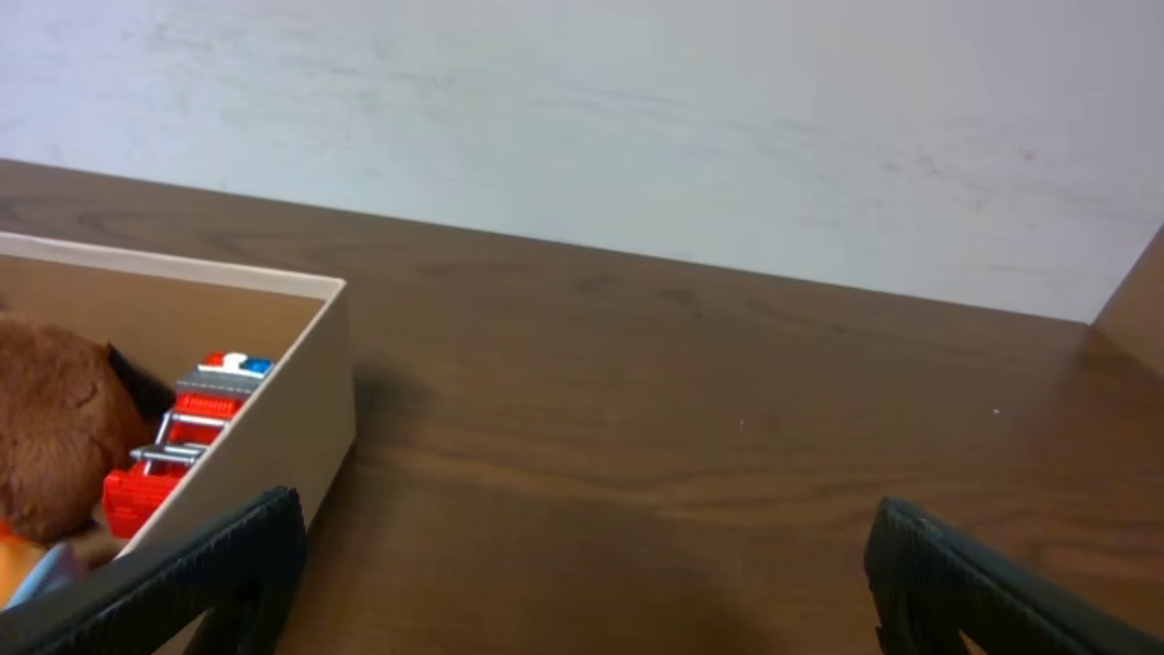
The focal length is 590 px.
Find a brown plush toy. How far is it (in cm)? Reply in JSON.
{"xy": [70, 421], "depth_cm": 23.1}
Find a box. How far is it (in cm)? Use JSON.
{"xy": [175, 308], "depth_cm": 28.9}
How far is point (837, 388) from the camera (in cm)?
45.4
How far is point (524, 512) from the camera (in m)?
0.310
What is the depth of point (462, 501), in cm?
31.1
